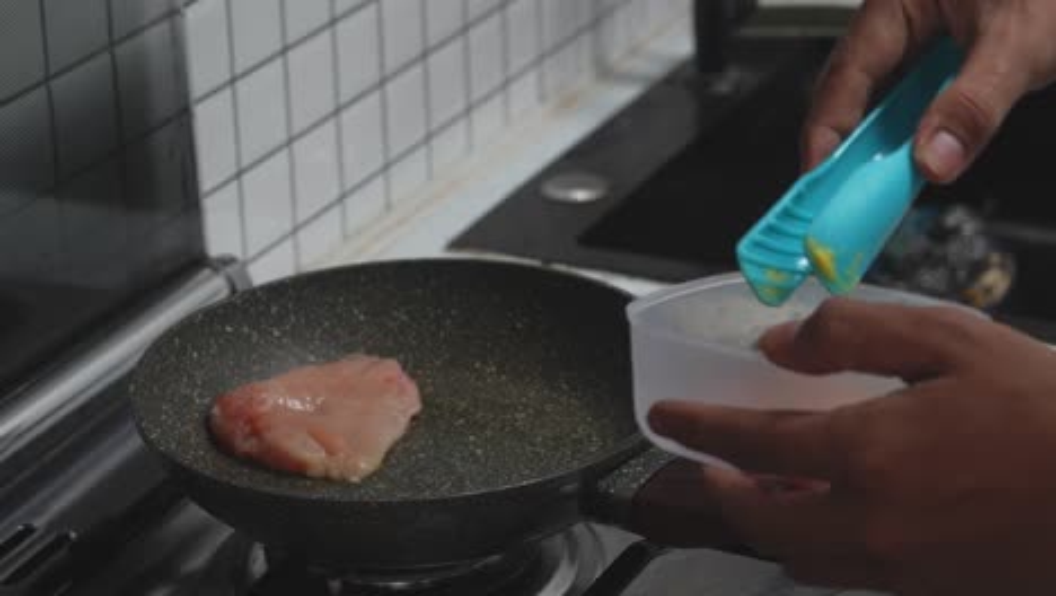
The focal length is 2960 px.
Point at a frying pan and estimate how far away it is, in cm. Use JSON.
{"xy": [465, 436], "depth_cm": 137.2}
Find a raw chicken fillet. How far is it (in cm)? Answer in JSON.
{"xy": [321, 418], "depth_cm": 132.5}
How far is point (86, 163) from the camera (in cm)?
137.4
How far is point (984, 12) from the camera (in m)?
1.34
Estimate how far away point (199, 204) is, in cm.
147.7
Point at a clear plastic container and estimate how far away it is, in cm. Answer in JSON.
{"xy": [727, 355], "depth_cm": 115.1}
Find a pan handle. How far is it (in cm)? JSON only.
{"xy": [662, 504], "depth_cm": 124.8}
